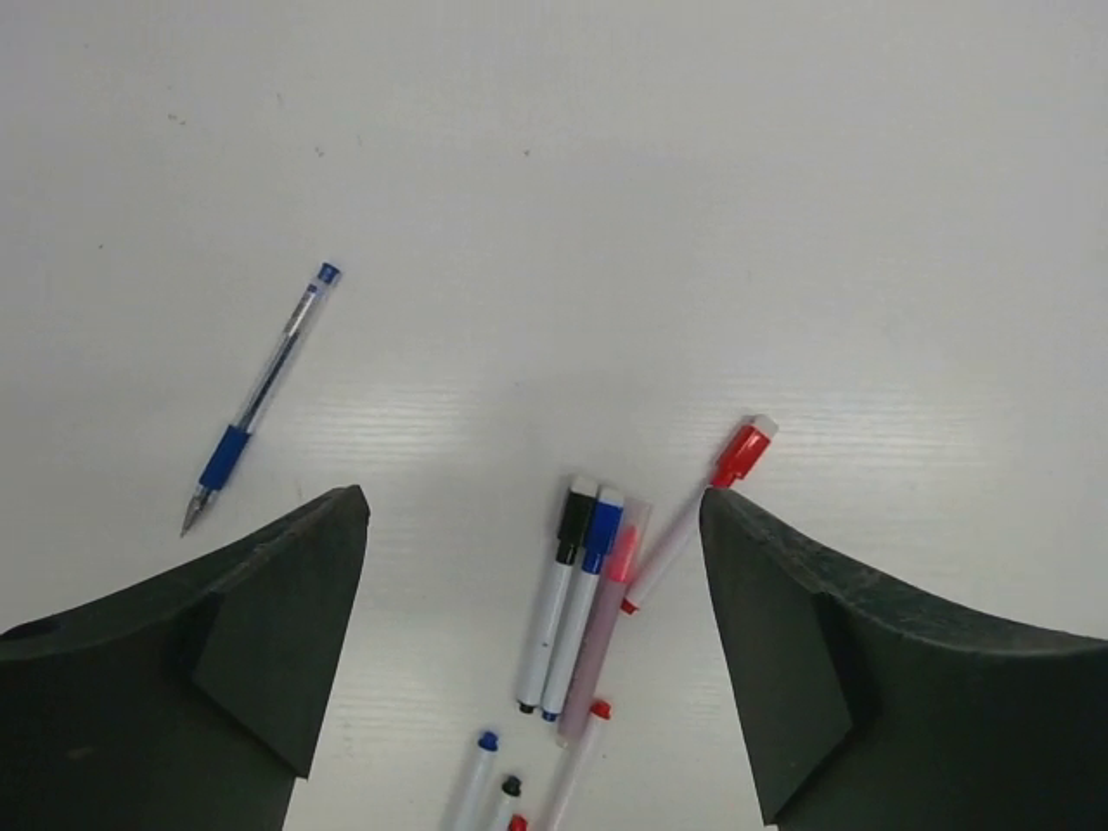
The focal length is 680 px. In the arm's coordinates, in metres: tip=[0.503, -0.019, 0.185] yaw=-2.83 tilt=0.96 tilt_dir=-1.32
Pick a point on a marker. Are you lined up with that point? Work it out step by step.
Marker: pixel (582, 492)
Spot straight below the gripper: (516, 485)
Offset right in the image ≈ 0.030 m
Offset up in the image ≈ -0.003 m
Image right, in the arm's axes = (cos(yaw), sin(yaw)) = (cos(-2.83), sin(-2.83)) = (-0.952, -0.307)
Image up, in the arm's axes = (-sin(yaw), cos(yaw)) = (0.307, -0.952)
Move = offset right × image right + offset up × image up = 0.030 × (-0.952, -0.307) + (-0.003) × (0.307, -0.952) = (-0.029, -0.006) m
Goal = tip + move = (0.503, -0.019) + (-0.029, -0.006) = (0.474, -0.025) m
Length of the move = √((-0.029)² + (-0.006)²) = 0.030 m
Lined up (within 0.02 m)? 0.030 ≥ 0.02, so no
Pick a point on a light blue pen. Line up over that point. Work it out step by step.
Light blue pen: pixel (236, 433)
Spot straight below the gripper: (516, 485)
Offset right in the image ≈ -0.125 m
Offset up in the image ≈ 0.026 m
Image right, in the arm's axes = (cos(yaw), sin(yaw)) = (cos(-2.83), sin(-2.83)) = (-0.952, -0.307)
Image up, in the arm's axes = (-sin(yaw), cos(yaw)) = (0.307, -0.952)
Move = offset right × image right + offset up × image up = -0.125 × (-0.952, -0.307) + 0.026 × (0.307, -0.952) = (0.127, 0.014) m
Goal = tip + move = (0.503, -0.019) + (0.127, 0.014) = (0.630, -0.005) m
Length of the move = √(0.127² + 0.014²) = 0.128 m
Lined up before moving (within 0.02 m)? 0.128 ≥ 0.02, so no
